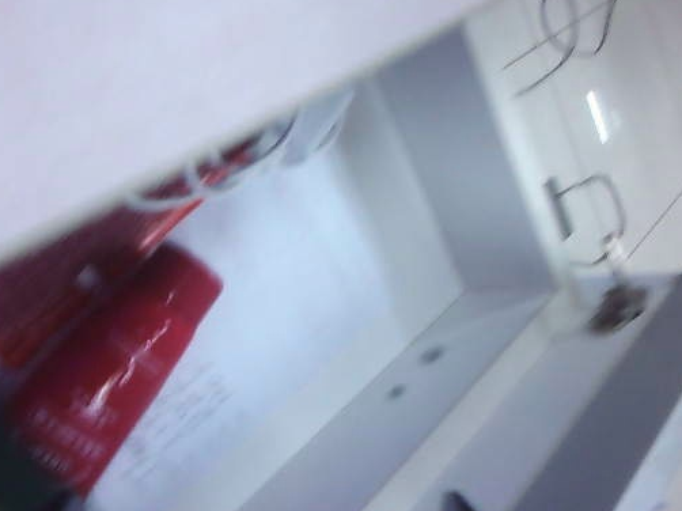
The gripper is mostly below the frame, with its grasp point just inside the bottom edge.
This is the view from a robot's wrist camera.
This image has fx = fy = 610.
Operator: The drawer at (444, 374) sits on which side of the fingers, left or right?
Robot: right
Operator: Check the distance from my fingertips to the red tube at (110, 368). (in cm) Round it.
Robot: 15 cm
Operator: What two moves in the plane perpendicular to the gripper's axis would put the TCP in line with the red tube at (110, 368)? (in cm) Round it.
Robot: 7 cm to the left, then 7 cm down
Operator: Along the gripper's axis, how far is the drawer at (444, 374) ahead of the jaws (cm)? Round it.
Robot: 18 cm
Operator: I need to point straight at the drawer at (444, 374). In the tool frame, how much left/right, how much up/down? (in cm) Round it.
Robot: 7 cm to the right, then 13 cm down
